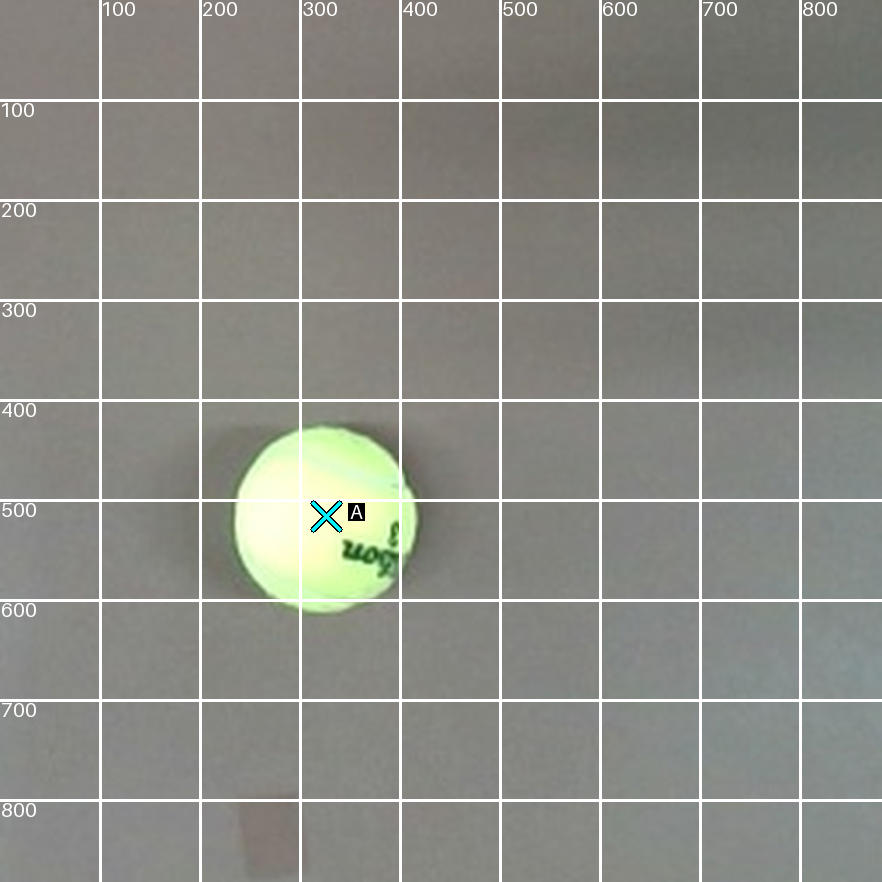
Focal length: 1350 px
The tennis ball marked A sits 18.8 in from the camera.
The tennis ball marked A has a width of 2.6 in.
